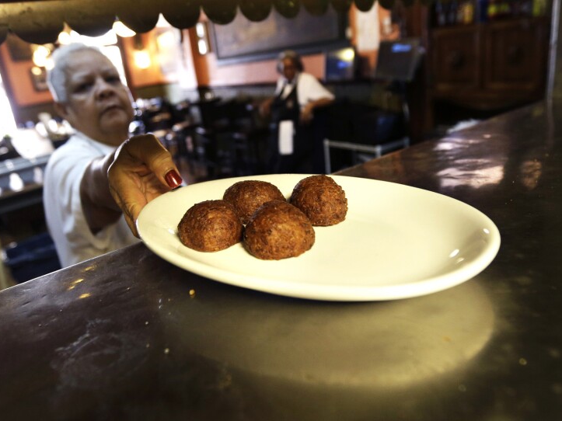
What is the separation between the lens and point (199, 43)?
903cm

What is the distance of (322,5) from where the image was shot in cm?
118

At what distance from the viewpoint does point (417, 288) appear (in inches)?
19.2

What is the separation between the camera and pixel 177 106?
8.67 metres

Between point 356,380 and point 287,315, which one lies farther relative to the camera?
point 287,315

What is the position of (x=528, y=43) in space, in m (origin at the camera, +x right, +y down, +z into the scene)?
(2.07, -1.40, 3.66)

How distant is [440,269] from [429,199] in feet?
0.74

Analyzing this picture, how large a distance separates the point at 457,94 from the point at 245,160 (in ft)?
9.79

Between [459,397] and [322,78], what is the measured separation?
227 inches

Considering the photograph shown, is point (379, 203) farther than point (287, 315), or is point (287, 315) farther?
point (379, 203)

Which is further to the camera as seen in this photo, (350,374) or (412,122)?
(412,122)

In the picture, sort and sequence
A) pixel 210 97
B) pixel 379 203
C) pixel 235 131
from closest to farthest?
1. pixel 379 203
2. pixel 235 131
3. pixel 210 97

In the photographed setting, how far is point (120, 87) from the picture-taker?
2.01 meters

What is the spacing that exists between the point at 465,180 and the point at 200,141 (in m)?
7.50

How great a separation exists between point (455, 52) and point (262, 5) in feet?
12.1

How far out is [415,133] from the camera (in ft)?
15.9

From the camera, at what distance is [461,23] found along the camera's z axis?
13.6ft

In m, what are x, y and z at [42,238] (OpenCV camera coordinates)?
(-1.62, 0.19, 2.81)

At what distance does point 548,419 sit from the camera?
1.34 ft

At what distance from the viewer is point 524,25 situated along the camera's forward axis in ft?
11.9

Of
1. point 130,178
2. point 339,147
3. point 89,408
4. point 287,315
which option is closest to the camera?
point 89,408

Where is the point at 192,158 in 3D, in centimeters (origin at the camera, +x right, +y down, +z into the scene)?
(-173, -102, 818)

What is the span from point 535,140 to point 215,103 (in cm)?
646
